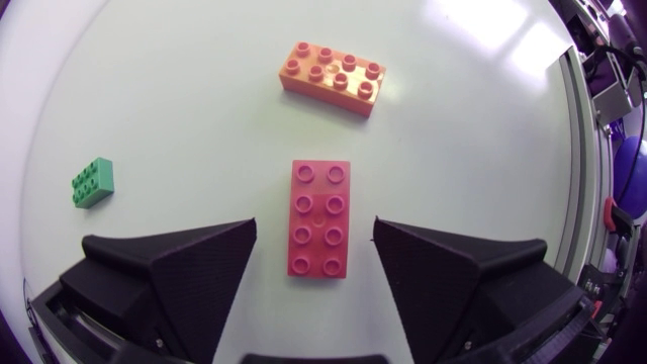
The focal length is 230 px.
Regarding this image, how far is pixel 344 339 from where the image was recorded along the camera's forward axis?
11.6cm

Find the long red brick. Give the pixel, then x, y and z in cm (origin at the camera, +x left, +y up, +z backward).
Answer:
(320, 216), at (-0.4, -2.7, -11.5)

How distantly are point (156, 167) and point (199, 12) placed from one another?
172mm

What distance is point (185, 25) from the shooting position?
18.6 centimetres

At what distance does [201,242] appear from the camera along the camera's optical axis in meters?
0.07

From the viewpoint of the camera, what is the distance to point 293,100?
0.503 ft

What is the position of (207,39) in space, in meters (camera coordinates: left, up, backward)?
(0.098, 0.116, -0.176)

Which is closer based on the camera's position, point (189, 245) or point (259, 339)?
point (189, 245)

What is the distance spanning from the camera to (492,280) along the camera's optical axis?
41 mm

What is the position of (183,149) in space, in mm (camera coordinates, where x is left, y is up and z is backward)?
(97, 11, -153)

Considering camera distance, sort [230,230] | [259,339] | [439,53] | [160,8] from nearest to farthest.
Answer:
1. [230,230]
2. [259,339]
3. [439,53]
4. [160,8]

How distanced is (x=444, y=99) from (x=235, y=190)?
0.529 feet

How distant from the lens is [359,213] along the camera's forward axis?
0.13 meters

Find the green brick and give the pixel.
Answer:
(94, 182)

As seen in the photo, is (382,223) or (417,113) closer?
(382,223)

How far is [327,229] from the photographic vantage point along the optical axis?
0.11 metres

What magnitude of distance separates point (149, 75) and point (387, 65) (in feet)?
0.73

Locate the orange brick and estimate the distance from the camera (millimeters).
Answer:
(331, 79), 133 millimeters

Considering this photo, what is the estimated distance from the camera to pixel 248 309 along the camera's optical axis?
12.5cm

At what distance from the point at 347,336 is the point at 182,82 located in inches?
9.13
